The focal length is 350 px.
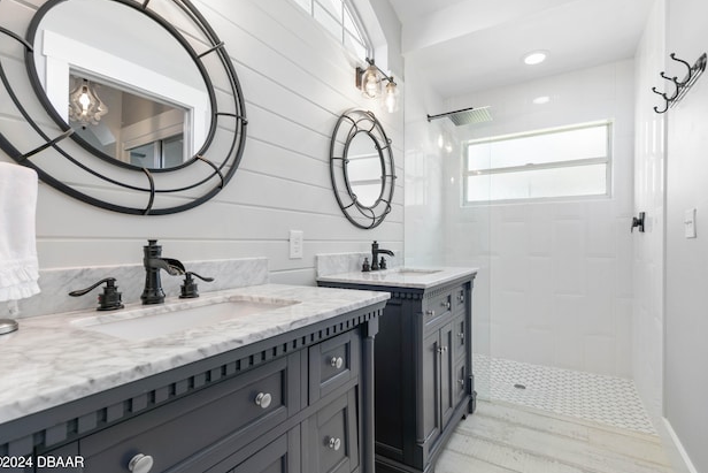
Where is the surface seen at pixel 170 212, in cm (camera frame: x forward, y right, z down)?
(110, -57, -7)

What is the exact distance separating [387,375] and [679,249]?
4.62ft

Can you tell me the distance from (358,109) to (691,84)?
1.49m

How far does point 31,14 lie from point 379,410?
5.77 feet

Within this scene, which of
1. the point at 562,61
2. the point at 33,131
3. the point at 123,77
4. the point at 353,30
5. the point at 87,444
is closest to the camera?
the point at 87,444

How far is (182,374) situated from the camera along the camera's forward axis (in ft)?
1.83

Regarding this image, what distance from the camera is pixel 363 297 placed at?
1.05 m

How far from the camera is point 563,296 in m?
2.85

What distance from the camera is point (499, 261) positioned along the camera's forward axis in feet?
10.2

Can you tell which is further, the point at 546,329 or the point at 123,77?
the point at 546,329

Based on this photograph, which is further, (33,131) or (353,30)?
(353,30)

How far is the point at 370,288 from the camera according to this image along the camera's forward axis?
1584 millimetres

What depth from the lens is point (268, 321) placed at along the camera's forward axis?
0.76 metres

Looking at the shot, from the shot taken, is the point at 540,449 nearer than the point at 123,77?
No

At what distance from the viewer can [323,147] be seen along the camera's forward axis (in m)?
1.78

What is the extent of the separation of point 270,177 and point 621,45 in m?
2.64

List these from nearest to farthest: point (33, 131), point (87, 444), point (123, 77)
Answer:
1. point (87, 444)
2. point (33, 131)
3. point (123, 77)

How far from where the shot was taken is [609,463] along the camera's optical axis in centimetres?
169

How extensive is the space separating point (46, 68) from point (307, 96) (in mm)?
1005

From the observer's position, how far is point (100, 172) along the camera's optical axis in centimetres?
95

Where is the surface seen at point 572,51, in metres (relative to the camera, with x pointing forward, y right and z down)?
(2.51, 1.57, -1.32)

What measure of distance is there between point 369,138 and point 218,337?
1755 mm

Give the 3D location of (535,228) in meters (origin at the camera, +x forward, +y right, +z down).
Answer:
(2.95, 1.53, -0.07)
